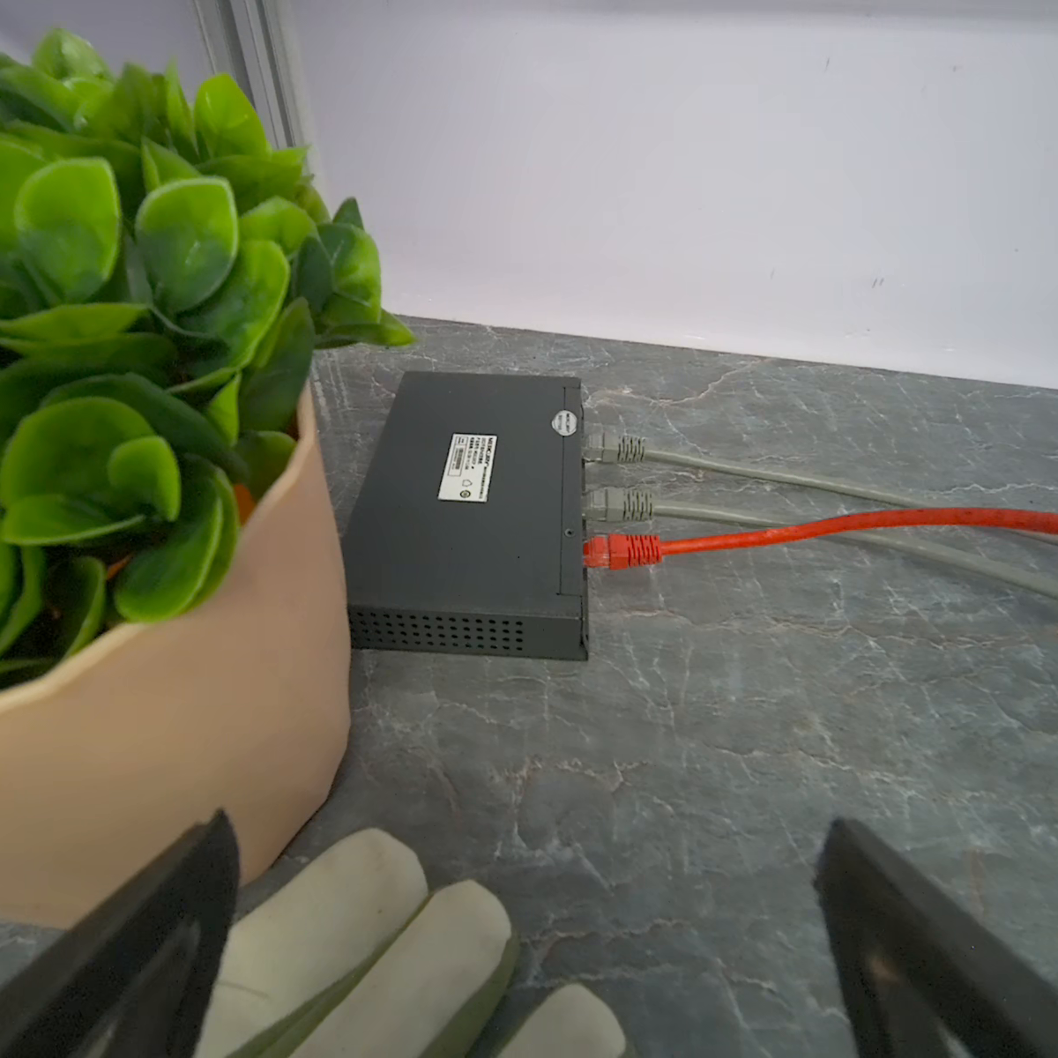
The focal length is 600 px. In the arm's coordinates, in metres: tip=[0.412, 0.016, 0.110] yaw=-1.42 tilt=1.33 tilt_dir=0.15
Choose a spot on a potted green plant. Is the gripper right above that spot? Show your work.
Potted green plant: at (7, 292)
Going straight down, the gripper lands at: (511, 1025)
Offset right in the image ≈ -0.074 m
Offset up in the image ≈ 0.051 m
Image right, in the arm's axes = (cos(yaw), sin(yaw)) = (cos(-1.42), sin(-1.42)) = (0.150, -0.989)
Image up, in the arm's axes = (-sin(yaw), cos(yaw)) = (0.989, 0.150)
Move = offset right × image right + offset up × image up = -0.074 × (0.150, -0.989) + 0.051 × (0.989, 0.150) = (0.039, 0.081) m
Target = tip + move = (0.412, 0.016) + (0.039, 0.081) = (0.451, 0.097) m
Distance to move = √(0.039² + 0.081²) = 0.090 m
Lined up (within 0.02 m)? 0.090 ≥ 0.02, so no
